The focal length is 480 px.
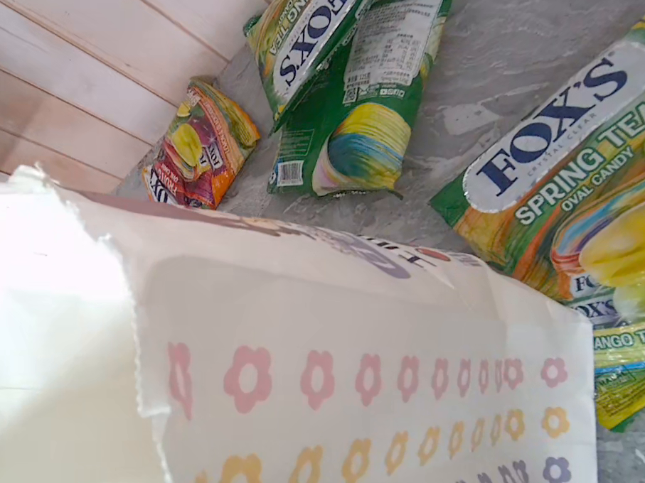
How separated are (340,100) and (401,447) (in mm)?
292

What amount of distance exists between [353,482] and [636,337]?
19.4 cm

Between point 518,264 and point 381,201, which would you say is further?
point 381,201

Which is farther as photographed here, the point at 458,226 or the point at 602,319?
the point at 458,226

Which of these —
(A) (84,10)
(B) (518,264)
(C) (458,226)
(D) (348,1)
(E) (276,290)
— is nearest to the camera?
(E) (276,290)

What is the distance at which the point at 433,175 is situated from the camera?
0.367 metres

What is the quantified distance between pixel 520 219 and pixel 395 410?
0.636 ft

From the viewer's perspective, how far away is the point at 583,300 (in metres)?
0.276

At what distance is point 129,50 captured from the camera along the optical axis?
473mm

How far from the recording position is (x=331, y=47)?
37.3cm

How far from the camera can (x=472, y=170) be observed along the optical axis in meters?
0.327

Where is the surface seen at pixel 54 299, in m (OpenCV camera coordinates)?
(-0.105, 0.021, 0.168)

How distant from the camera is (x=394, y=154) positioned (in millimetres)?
350

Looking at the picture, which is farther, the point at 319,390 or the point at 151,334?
the point at 319,390

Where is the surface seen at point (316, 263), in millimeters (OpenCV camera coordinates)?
(-3, 5, 121)

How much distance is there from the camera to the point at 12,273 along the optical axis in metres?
0.157

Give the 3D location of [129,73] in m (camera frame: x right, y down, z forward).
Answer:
(-0.208, -0.170, 0.494)

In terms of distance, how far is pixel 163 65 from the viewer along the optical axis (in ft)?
1.644

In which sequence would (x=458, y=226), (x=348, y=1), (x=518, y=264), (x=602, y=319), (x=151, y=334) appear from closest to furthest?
1. (x=151, y=334)
2. (x=602, y=319)
3. (x=518, y=264)
4. (x=458, y=226)
5. (x=348, y=1)

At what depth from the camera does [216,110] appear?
1.584 ft

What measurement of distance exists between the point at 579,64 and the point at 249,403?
0.312 meters

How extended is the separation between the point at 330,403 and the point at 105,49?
0.468 m

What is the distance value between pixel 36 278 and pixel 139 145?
0.453 m
